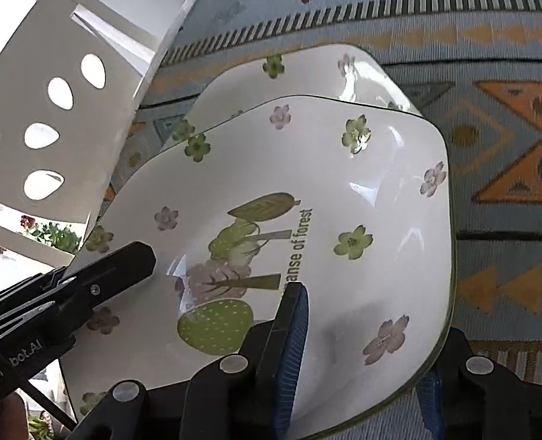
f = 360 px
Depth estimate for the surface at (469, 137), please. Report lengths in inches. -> I'd say 7.6 inches.
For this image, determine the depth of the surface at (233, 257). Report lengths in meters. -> I'd estimate 0.177 meters.
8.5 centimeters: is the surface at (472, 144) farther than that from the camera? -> yes
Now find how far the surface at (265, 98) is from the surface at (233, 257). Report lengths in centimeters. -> I get 11.5 centimeters.
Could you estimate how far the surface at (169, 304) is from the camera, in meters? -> About 0.174 meters.
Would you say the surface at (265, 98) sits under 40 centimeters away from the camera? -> yes
